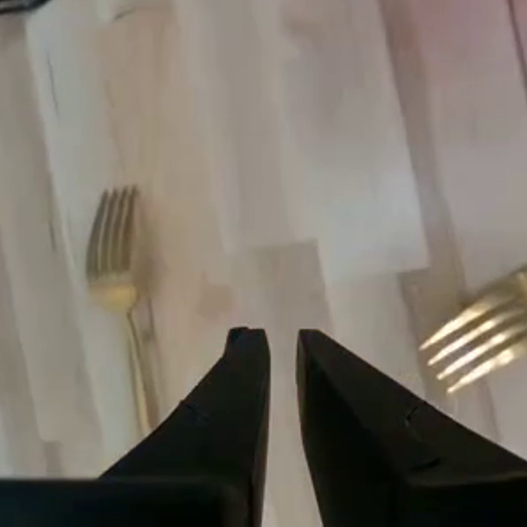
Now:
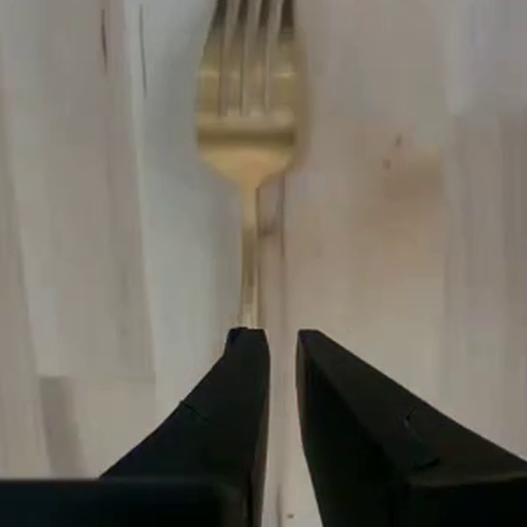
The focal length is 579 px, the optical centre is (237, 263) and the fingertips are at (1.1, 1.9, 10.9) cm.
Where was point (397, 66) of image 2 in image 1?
[196, 230]
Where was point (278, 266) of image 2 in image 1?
[154, 358]
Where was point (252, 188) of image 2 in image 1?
[124, 314]
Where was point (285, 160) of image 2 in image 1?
[134, 294]
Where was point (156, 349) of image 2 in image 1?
[101, 421]
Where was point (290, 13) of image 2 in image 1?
[133, 209]
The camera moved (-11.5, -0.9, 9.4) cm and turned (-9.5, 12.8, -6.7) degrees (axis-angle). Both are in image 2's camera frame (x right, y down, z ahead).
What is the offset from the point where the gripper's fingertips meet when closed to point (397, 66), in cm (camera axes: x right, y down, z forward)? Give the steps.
Same point in image 1: (196, 230)
Lens distortion: small
Corrected for the turn = (196, 230) rotated by (9.5, -12.8, 6.7) degrees = (69, 115)
Parallax in x = 69 - 397 = -328 px
Pixels from centre = 69 - 237 = -168 px
Depth = (focal length × move right - pixels from centre × move ahead) / parallax = (579 × (-11.5) - (-168) × 9.4) / (-328) = (-6658.5 - (-1579.2)) / (-328) = -5079.3 / (-328) = 15.5 cm
Right of the camera = (x - centre x) × depth / focal length = (397 - 237) × 15.5 / 579 = 4.3 cm
Down from the camera = (y - centre y) × depth / focal length = (66 - 263) × 15.5 / 579 = -5.3 cm
Offset = (right, down, depth) - fingertips = (4.3, -5.3, 15.5) - (1.1, 1.9, 10.9) = (3.2, -7.2, 4.6) cm
Is that point where the fingertips would close? no
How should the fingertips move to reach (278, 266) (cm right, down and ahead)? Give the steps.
Same point in image 1: (154, 358)
Lens distortion: small
Corrected for the turn = (154, 358) rotated by (9.5, -12.8, 6.7) degrees = (12, 245)
Parallax in x = 12 - 278 = -266 px
Pixels from centre = 12 - 237 = -225 px
Depth = (focal length × move right - pixels from centre × move ahead) / parallax = (579 × (-11.5) - (-225) × 9.4) / (-266) = (-6658.5 - (-2115)) / (-266) = -4543.5 / (-266) = 17.1 cm
Right of the camera = (x - centre x) × depth / focal length = (278 - 237) × 17.1 / 579 = 1.2 cm
Down from the camera = (y - centre y) × depth / focal length = (266 - 263) × 17.1 / 579 = 0.1 cm
Offset = (right, down, depth) - fingertips = (1.2, 0.1, 17.1) - (1.1, 1.9, 10.9) = (0.1, -1.8, 6.2) cm
Is that point where the fingertips would close? no
